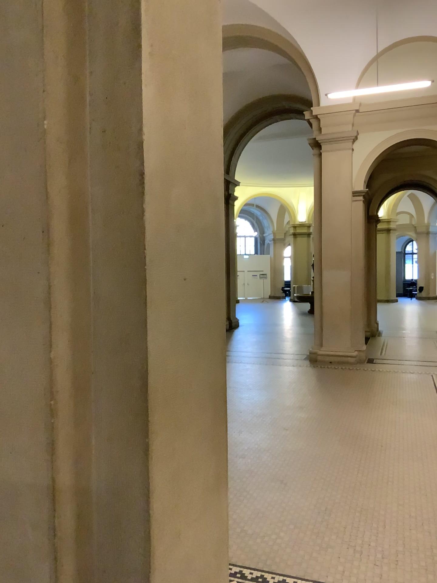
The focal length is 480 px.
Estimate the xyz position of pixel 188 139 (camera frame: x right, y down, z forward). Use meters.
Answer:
(-0.10, -0.50, 1.64)

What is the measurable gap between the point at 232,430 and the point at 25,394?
12.9ft

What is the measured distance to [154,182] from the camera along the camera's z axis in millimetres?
1419

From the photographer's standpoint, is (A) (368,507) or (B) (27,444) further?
(A) (368,507)

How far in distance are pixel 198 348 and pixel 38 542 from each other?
751 millimetres

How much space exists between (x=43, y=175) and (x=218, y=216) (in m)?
0.76

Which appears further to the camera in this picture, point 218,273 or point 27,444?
point 218,273

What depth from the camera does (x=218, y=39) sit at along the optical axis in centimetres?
182

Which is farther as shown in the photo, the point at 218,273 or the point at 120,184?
the point at 218,273

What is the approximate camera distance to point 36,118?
1246 millimetres

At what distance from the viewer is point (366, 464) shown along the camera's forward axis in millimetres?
4109

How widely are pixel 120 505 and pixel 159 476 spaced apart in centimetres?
14

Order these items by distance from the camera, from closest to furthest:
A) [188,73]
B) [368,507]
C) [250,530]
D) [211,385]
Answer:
[188,73]
[211,385]
[250,530]
[368,507]

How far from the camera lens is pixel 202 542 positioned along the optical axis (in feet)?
5.66

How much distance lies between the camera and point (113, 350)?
4.54 feet

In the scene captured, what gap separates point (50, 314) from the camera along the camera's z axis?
49.0 inches

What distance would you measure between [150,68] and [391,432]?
14.5 ft

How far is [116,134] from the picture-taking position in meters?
1.37

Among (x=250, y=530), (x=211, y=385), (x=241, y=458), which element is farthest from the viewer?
(x=241, y=458)

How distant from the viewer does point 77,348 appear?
1.37 m

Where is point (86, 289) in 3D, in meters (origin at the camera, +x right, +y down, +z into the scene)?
(-0.38, 0.01, 1.40)

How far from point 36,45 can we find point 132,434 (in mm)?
1081

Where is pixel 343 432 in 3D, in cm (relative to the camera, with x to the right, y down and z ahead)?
(126, 147, 483)
